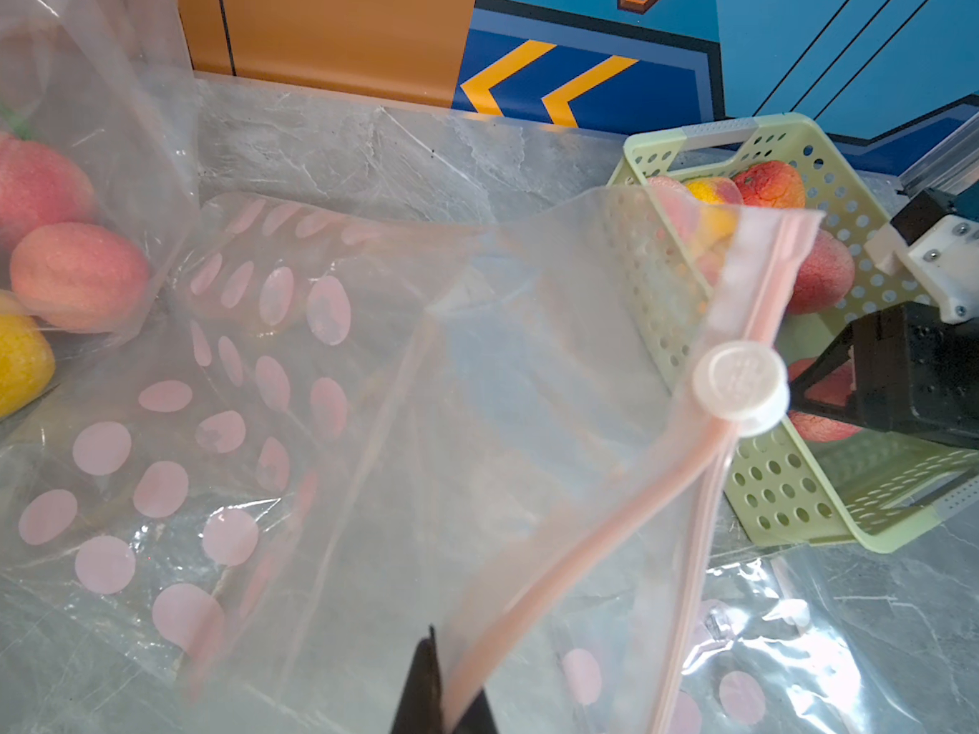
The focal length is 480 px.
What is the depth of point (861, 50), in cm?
45.9
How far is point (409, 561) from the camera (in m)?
0.292
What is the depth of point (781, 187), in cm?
40.4
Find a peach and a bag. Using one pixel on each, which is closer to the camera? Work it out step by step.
Peach: pixel (77, 268), depth ≈ 26.6 cm
Bag: pixel (368, 450), depth ≈ 31.2 cm
Compare the depths: 26.6 < 31.2
Answer: peach
